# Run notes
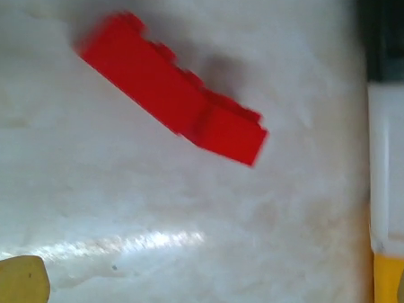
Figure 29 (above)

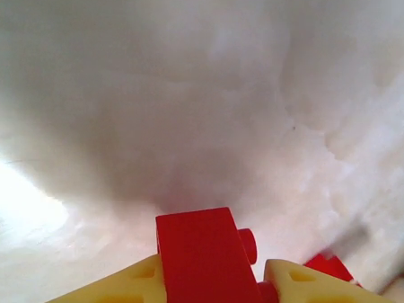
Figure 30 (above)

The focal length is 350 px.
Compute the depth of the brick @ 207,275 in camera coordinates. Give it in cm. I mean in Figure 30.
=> 7.7 centimetres
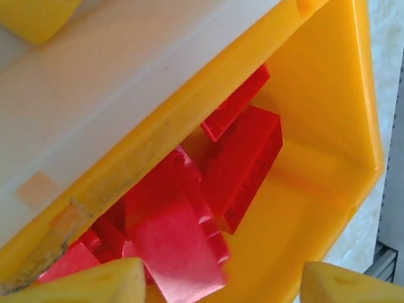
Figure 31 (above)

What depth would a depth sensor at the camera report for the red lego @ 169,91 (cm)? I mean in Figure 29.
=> 13.6 centimetres
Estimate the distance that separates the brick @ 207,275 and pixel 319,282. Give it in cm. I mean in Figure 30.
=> 2.4 centimetres
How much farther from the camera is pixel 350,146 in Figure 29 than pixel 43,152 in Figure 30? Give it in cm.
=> 15.3 centimetres
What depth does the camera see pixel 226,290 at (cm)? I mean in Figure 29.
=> 22.9 centimetres
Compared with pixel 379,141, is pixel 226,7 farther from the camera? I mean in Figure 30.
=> No
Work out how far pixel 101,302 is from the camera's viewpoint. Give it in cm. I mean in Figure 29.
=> 19.3 centimetres
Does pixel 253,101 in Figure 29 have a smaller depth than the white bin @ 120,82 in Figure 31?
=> No
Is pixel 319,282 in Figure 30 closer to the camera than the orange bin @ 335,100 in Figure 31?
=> Yes
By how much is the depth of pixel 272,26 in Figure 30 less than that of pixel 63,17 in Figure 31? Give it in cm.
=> 3.7 centimetres
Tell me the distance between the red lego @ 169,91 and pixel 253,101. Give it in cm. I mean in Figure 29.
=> 6.8 centimetres
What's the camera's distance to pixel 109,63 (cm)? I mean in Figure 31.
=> 8.8 centimetres
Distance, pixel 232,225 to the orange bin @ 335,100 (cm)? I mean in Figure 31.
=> 8.0 centimetres
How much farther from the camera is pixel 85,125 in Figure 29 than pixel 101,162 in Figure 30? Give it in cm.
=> 7.2 centimetres
